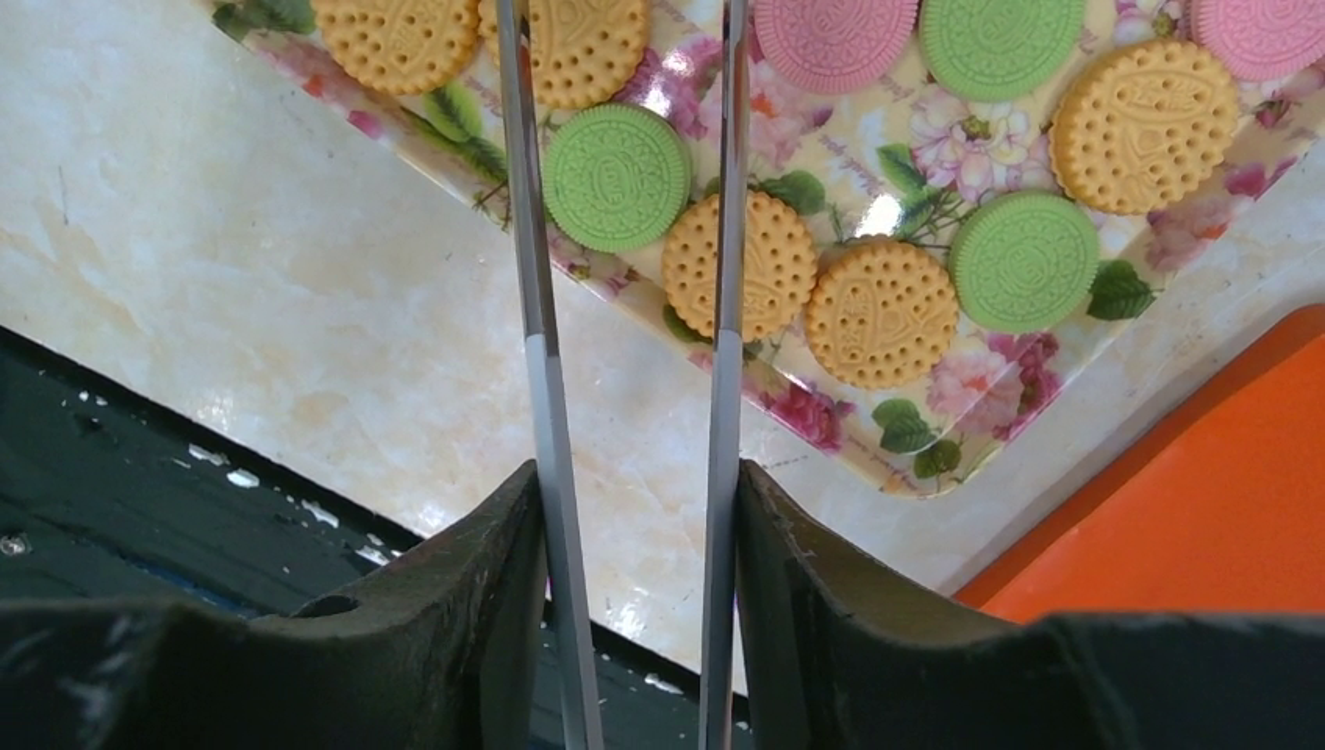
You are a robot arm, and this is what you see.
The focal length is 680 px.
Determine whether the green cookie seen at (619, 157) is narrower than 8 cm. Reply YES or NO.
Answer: YES.
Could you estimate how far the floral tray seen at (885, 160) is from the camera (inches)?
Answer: 8.1 in.
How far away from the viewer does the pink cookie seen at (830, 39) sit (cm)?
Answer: 19.0 cm.
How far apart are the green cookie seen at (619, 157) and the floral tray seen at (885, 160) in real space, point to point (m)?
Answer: 0.081 m.
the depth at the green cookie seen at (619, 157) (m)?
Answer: 0.202 m.
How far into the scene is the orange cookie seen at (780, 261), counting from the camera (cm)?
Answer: 20.8 cm.
